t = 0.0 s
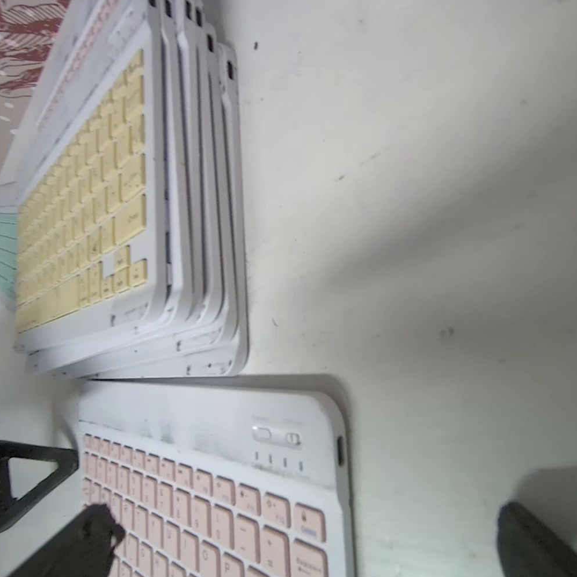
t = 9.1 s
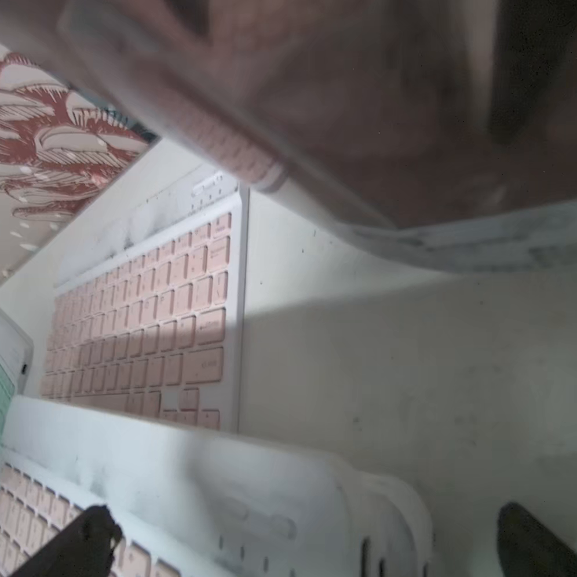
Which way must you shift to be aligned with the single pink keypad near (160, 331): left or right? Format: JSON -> {"result": "left"}
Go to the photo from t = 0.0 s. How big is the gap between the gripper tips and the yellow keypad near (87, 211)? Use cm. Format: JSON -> {"result_cm": 19.1}
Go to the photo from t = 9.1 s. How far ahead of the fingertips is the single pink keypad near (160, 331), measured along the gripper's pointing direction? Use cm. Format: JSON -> {"result_cm": 12.3}
